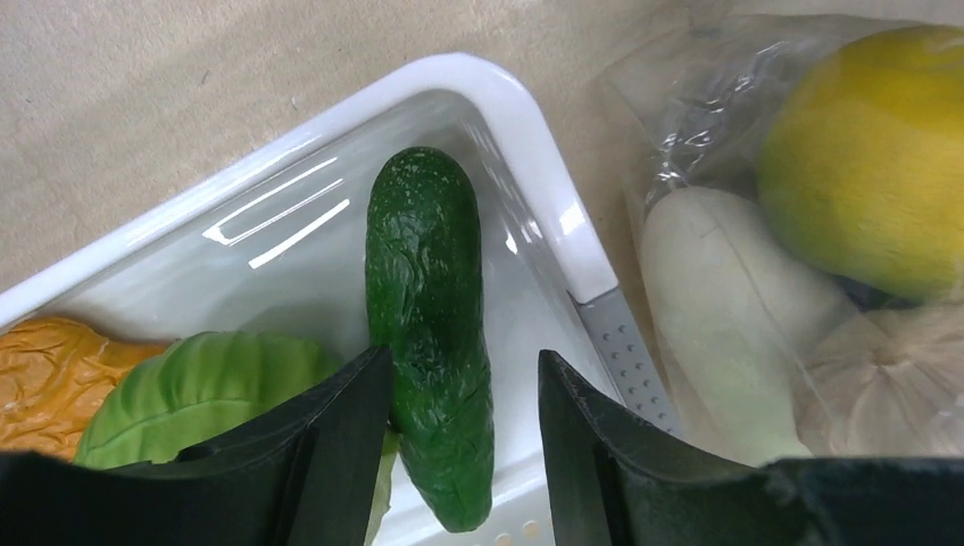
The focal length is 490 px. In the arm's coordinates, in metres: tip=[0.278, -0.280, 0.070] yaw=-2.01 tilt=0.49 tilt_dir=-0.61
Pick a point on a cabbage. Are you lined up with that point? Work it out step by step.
Cabbage: pixel (193, 393)
Where the gripper would land: (461, 324)
Gap right in the picture ≈ -0.077 m
Gap up in the picture ≈ -0.005 m
Picture right, in the arm's axes = (cos(yaw), sin(yaw)) = (cos(-2.01), sin(-2.01)) = (-0.425, -0.905)
Picture up, in the arm's axes = (-sin(yaw), cos(yaw)) = (0.905, -0.425)
Move = gap right × picture right + gap up × picture up = -0.077 × (-0.425, -0.905) + (-0.005) × (0.905, -0.425) = (0.028, 0.072) m
Goal = tip + move = (0.278, -0.280) + (0.028, 0.072) = (0.306, -0.208) m
Length of the move = √(0.028² + 0.072²) = 0.077 m
Lined up (within 0.02 m)? 0.077 ≥ 0.02, so no
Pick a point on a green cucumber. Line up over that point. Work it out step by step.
Green cucumber: pixel (430, 307)
Where the gripper would land: (461, 324)
Gap right in the picture ≈ -0.010 m
Gap up in the picture ≈ 0.007 m
Picture right, in the arm's axes = (cos(yaw), sin(yaw)) = (cos(-2.01), sin(-2.01)) = (-0.425, -0.905)
Picture up, in the arm's axes = (-sin(yaw), cos(yaw)) = (0.905, -0.425)
Move = gap right × picture right + gap up × picture up = -0.010 × (-0.425, -0.905) + 0.007 × (0.905, -0.425) = (0.011, 0.006) m
Goal = tip + move = (0.278, -0.280) + (0.011, 0.006) = (0.289, -0.274) m
Length of the move = √(0.011² + 0.006²) = 0.013 m
Lined up before moving (within 0.02 m)? 0.013 < 0.02, so yes
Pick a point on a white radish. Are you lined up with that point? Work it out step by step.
White radish: pixel (728, 307)
Where the gripper would land: (461, 324)
Gap right in the picture ≈ 0.076 m
Gap up in the picture ≈ 0.017 m
Picture right, in the arm's axes = (cos(yaw), sin(yaw)) = (cos(-2.01), sin(-2.01)) = (-0.425, -0.905)
Picture up, in the arm's axes = (-sin(yaw), cos(yaw)) = (0.905, -0.425)
Move = gap right × picture right + gap up × picture up = 0.076 × (-0.425, -0.905) + 0.017 × (0.905, -0.425) = (-0.017, -0.076) m
Goal = tip + move = (0.278, -0.280) + (-0.017, -0.076) = (0.261, -0.356) m
Length of the move = √((-0.017)² + (-0.076)²) = 0.078 m
Lined up (within 0.02 m)? 0.078 ≥ 0.02, so no
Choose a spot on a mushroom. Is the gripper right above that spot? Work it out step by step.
Mushroom: pixel (887, 387)
Where the gripper would land: (461, 324)
Gap right in the picture ≈ 0.090 m
Gap up in the picture ≈ 0.016 m (as if seen from straight overhead; perspective puts the point's pixel below the landing spot)
Picture right, in the arm's axes = (cos(yaw), sin(yaw)) = (cos(-2.01), sin(-2.01)) = (-0.425, -0.905)
Picture up, in the arm's axes = (-sin(yaw), cos(yaw)) = (0.905, -0.425)
Move = gap right × picture right + gap up × picture up = 0.090 × (-0.425, -0.905) + 0.016 × (0.905, -0.425) = (-0.024, -0.088) m
Goal = tip + move = (0.278, -0.280) + (-0.024, -0.088) = (0.254, -0.368) m
Length of the move = √((-0.024)² + (-0.088)²) = 0.091 m
Lined up (within 0.02 m)? 0.091 ≥ 0.02, so no
